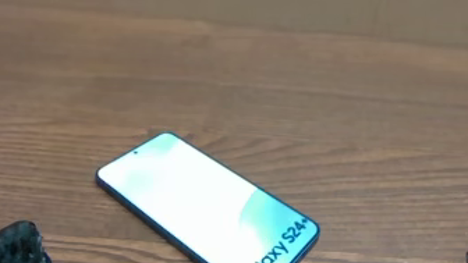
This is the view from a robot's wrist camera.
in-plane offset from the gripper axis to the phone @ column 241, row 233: Left: 16 millimeters / down: 151 millimeters.
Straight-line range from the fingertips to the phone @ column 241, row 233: 220 millimeters.
